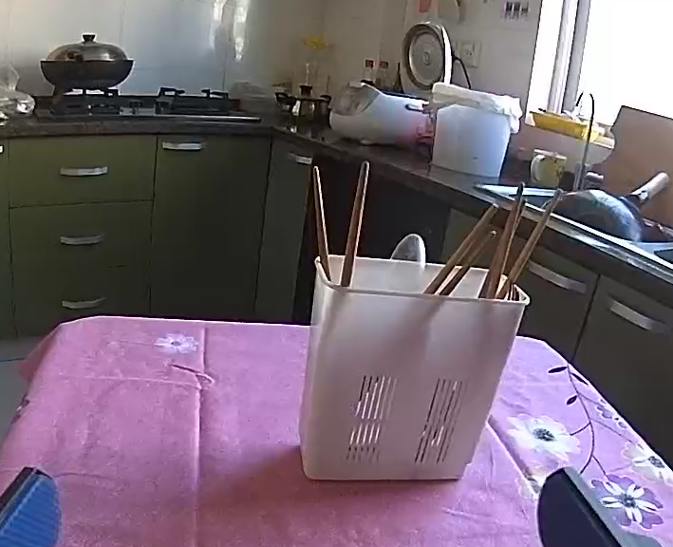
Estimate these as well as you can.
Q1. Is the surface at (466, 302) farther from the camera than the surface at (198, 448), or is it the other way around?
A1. the surface at (198, 448)

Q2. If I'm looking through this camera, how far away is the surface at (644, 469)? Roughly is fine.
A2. 48cm

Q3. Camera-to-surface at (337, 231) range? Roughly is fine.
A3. 166cm

